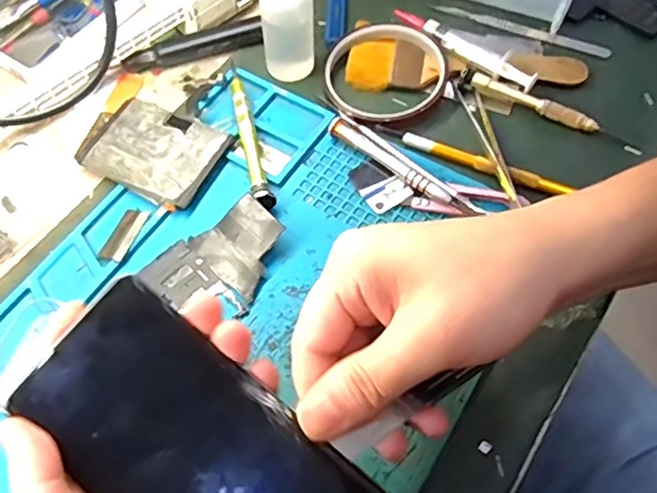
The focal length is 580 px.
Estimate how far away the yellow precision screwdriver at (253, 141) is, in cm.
37.7
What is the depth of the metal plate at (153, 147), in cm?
38.1
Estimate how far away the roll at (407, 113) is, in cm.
40.6
